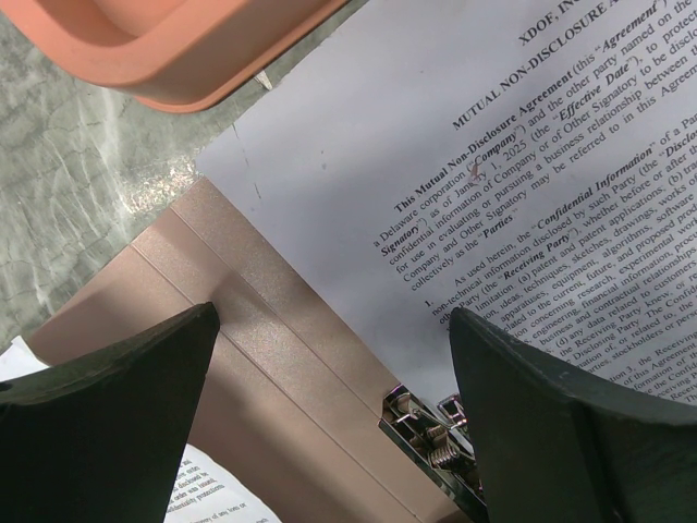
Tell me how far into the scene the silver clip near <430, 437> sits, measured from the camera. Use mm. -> The depth is 163 mm.
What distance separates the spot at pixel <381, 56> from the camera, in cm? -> It's about 12.2 cm away.
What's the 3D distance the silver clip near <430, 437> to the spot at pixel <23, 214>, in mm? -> Straight line: 164 mm.
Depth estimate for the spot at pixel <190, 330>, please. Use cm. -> Roughly 12.6 cm.
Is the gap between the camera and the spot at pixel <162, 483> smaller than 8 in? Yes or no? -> yes
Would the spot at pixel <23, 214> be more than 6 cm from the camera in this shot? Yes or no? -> yes
